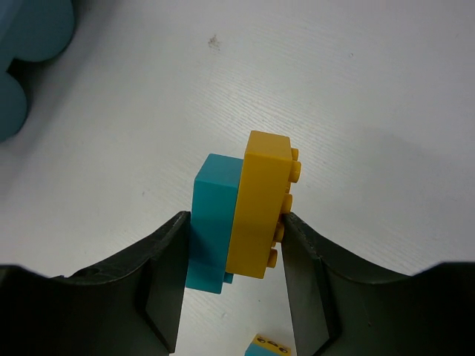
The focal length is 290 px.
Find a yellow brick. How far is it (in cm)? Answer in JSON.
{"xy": [271, 166], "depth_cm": 11.8}
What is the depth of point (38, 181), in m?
0.350
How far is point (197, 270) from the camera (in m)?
0.143
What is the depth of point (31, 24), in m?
0.313
